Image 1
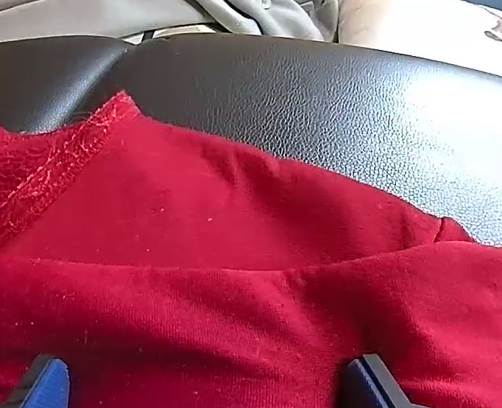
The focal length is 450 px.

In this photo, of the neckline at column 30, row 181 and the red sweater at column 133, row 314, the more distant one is the neckline.
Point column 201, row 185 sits 167 millimeters from the camera.
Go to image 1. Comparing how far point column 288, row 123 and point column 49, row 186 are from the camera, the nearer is point column 49, row 186.
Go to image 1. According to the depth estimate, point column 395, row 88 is 260 millimeters from the camera.
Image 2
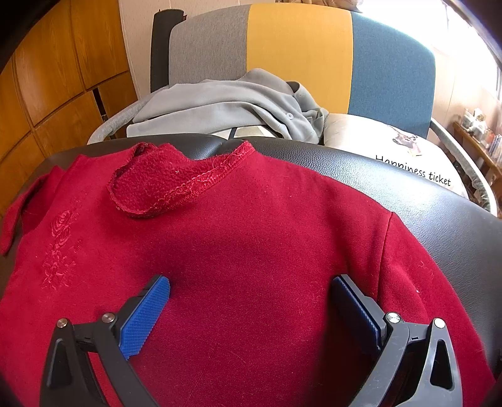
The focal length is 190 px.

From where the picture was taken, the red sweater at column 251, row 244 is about 131 millimeters away.
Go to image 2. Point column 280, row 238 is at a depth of 132 millimeters.
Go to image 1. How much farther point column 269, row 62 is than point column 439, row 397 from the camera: 175 millimeters.
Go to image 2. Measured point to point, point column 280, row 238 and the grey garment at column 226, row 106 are 458 millimeters apart.
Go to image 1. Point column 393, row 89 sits 258 millimeters from the camera.
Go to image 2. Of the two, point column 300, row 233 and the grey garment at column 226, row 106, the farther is the grey garment at column 226, row 106.
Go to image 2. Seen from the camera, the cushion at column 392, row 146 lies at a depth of 371 millimeters.
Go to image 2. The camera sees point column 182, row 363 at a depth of 84 millimeters.
